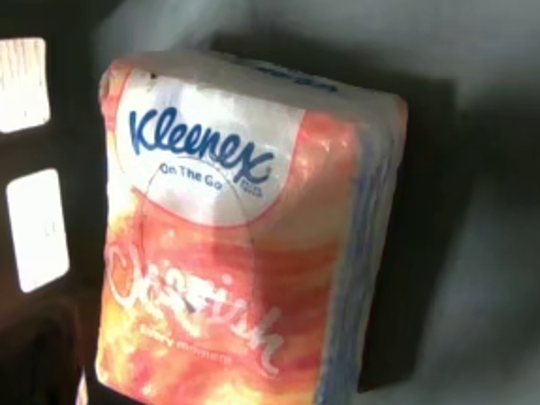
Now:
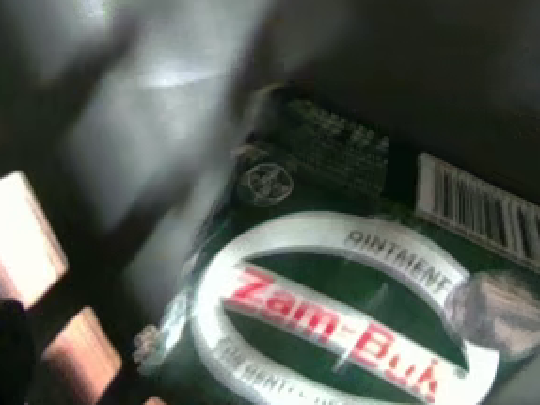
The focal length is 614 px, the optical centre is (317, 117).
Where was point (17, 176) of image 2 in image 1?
out of view
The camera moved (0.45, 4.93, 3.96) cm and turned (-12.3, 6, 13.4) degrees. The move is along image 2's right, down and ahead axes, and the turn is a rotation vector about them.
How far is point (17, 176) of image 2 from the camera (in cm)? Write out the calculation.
In image 1: out of view, so can't triangulate
Estimated depth ~ 12.0 cm
